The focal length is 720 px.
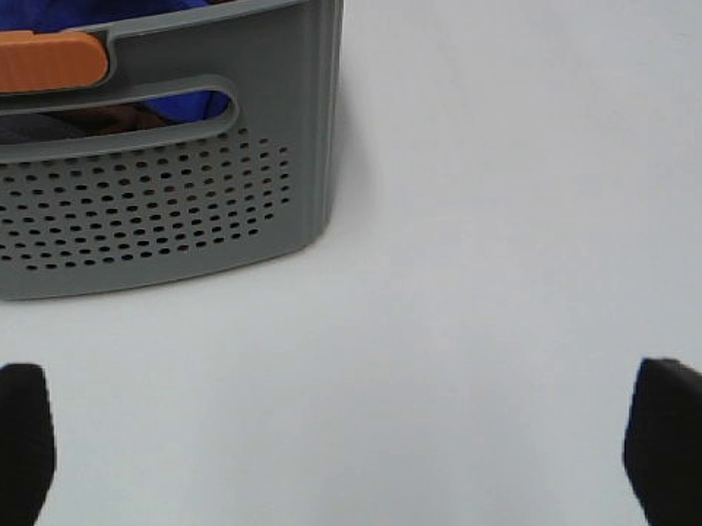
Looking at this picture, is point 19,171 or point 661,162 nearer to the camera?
point 19,171

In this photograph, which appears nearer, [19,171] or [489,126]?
[19,171]

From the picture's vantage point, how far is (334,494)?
369 mm

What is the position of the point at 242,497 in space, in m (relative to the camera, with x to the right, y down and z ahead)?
(-0.054, 0.116, 0.366)

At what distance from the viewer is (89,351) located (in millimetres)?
415

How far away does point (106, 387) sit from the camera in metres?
0.401

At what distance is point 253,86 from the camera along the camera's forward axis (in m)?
0.334

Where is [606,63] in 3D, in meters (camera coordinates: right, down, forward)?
(0.211, -0.165, 0.595)

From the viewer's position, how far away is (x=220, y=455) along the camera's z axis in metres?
0.380

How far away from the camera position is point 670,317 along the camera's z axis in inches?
17.30

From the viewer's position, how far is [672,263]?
466 mm

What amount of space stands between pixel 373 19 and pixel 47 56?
0.397m

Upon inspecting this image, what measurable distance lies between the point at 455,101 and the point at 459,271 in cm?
16.8

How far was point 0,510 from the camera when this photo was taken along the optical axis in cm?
10.4

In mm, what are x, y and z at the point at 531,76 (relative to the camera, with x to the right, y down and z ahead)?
(147, -152, 583)

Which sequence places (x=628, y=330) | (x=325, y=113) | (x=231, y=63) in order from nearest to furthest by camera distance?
(x=231, y=63)
(x=325, y=113)
(x=628, y=330)

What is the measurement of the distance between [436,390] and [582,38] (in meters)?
0.370

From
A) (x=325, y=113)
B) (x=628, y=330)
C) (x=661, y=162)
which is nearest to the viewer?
(x=325, y=113)

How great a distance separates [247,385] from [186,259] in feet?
0.270

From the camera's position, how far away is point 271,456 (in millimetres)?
380

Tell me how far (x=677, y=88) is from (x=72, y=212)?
0.468 meters

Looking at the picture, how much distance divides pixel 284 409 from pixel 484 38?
381 millimetres

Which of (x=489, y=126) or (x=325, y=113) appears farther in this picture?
(x=489, y=126)
